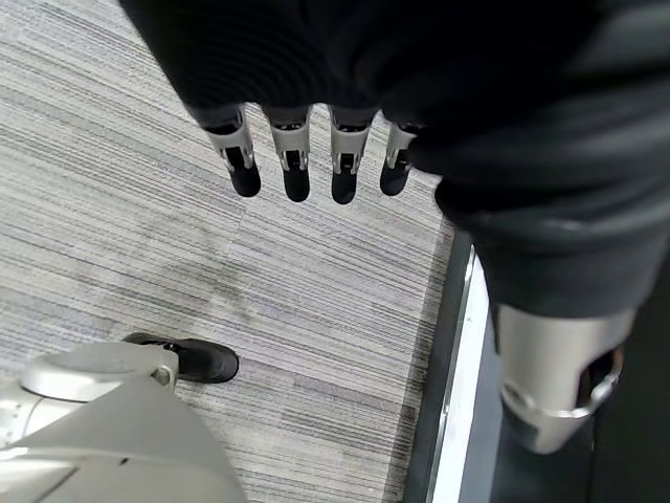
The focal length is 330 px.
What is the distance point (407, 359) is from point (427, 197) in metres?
0.370

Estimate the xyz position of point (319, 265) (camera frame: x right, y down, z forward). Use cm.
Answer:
(-4.3, -0.6, 64.5)

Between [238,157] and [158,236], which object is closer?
[238,157]

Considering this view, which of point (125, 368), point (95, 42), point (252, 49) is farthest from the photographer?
point (95, 42)

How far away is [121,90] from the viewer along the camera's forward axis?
577 millimetres

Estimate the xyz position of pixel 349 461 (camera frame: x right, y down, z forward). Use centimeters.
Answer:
(1.4, 35.6, 60.4)

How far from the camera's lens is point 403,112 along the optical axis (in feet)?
0.200

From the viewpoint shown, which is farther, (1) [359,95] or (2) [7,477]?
(2) [7,477]

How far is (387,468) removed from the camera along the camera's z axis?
0.626 m

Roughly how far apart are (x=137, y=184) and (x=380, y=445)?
2.115ft

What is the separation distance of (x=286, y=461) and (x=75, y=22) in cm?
85.4

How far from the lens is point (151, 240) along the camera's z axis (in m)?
0.553

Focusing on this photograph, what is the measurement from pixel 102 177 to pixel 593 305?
0.673 meters

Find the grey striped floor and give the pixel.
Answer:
(126, 210)

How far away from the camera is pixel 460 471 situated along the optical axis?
514 mm

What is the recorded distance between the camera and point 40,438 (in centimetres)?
13.4

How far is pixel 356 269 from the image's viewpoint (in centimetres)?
67.0

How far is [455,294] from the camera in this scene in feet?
2.151
